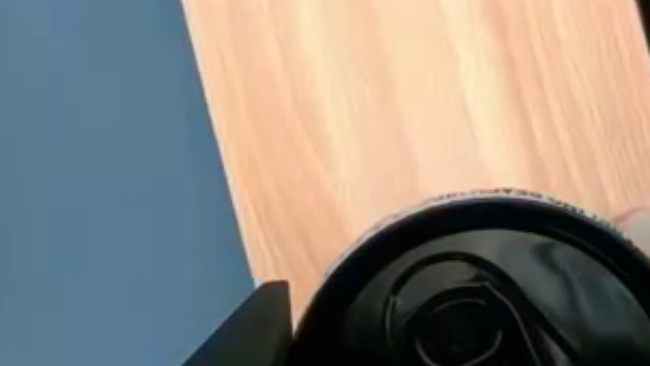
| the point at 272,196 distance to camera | 31.3 centimetres |
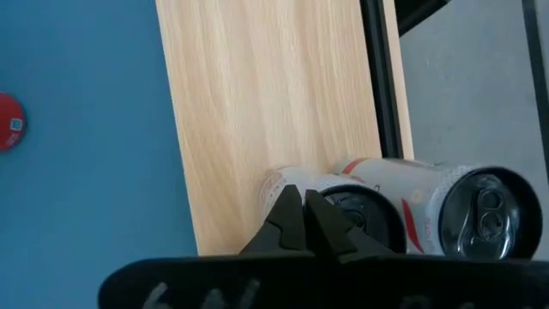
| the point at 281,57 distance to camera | 27.2 centimetres |
